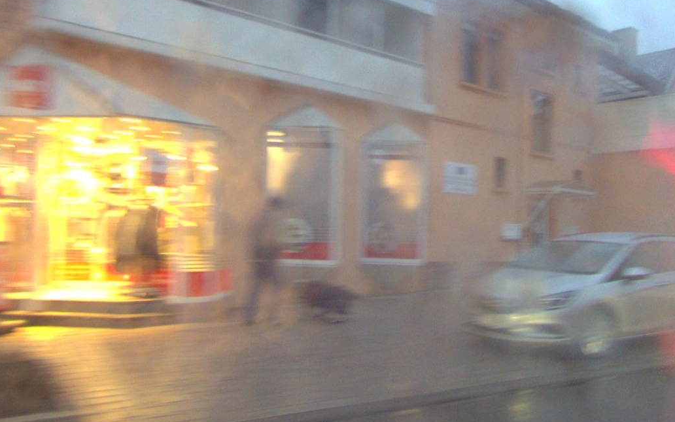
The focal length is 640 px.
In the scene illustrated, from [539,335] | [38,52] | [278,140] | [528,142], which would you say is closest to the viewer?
[539,335]

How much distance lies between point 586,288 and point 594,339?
60 centimetres

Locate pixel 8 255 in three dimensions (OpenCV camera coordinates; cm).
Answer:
(-515, 67, 990)

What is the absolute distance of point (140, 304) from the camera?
30.5ft

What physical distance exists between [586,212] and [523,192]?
341cm

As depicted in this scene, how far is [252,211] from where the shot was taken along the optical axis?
375 inches

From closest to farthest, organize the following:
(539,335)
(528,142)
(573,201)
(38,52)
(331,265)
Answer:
(539,335) < (38,52) < (331,265) < (573,201) < (528,142)

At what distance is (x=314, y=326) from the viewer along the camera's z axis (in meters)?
9.21

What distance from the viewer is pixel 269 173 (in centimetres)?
1160

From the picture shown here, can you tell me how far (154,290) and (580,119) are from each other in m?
14.6

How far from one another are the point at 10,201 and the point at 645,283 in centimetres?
951

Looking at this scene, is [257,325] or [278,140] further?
[278,140]

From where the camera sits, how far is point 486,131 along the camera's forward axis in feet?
53.8

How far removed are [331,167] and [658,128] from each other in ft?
36.9

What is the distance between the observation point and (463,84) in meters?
15.7

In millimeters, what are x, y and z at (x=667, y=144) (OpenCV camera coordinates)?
(9120, -1775, 18180)

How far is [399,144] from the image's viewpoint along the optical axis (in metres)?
13.2

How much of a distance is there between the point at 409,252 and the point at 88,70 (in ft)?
22.8

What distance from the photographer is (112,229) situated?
959 centimetres

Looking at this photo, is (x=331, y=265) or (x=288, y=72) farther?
(x=331, y=265)

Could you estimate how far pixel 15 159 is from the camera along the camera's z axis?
8.90m

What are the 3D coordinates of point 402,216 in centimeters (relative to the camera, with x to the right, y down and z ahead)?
(132, 12, 1318)
